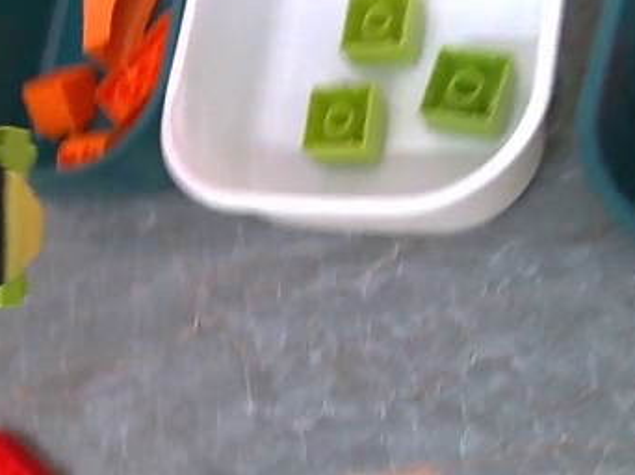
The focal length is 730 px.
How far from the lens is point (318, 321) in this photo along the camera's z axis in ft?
1.097

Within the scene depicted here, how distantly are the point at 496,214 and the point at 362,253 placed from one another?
0.060 metres

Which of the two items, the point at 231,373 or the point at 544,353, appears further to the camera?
the point at 231,373

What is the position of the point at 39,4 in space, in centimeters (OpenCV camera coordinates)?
(-18.3, -15.4, 46.0)

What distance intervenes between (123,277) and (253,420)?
113 millimetres

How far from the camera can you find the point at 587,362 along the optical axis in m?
0.287

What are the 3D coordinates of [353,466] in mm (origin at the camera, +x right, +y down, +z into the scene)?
(15, 97, 308)

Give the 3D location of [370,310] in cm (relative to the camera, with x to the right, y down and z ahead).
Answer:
(2.3, 3.2, 32.6)

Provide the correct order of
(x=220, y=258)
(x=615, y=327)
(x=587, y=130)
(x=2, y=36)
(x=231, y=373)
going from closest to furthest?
(x=587, y=130) → (x=615, y=327) → (x=231, y=373) → (x=220, y=258) → (x=2, y=36)

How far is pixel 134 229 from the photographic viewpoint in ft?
1.293

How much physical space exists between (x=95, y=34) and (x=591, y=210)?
0.907ft

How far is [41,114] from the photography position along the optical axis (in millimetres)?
419

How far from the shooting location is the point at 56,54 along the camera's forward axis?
1.513ft

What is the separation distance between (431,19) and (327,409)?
7.47 inches

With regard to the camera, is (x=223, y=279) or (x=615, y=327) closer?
(x=615, y=327)

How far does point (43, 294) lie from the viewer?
40.7 cm

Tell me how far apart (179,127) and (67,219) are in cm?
13.3

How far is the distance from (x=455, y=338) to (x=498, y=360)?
1.9cm

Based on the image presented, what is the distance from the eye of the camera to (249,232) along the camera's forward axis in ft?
1.193

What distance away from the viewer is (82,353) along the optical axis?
38.3cm

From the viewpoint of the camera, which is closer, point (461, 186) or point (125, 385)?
point (461, 186)

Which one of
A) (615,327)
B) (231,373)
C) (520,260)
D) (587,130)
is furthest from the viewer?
(231,373)

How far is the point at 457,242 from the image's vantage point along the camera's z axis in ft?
1.053
